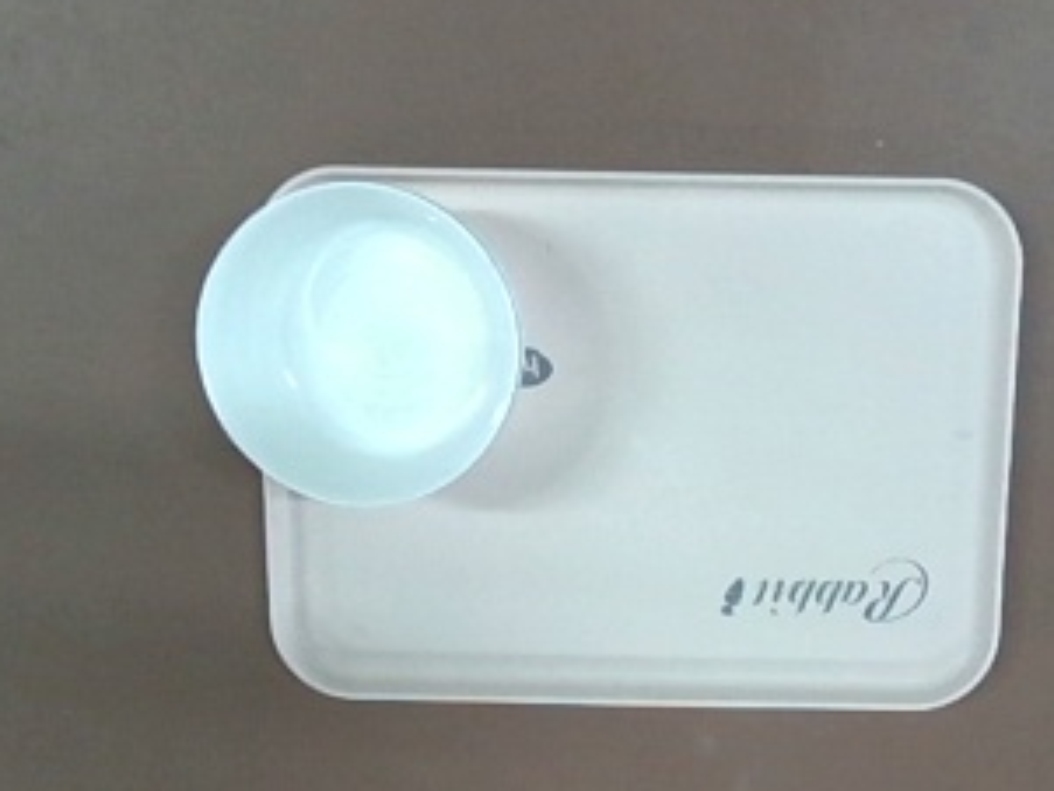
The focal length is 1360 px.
- Would you mind estimating how wide the white bowl at (x=355, y=313) is? A rough figure will do.
- 12 centimeters
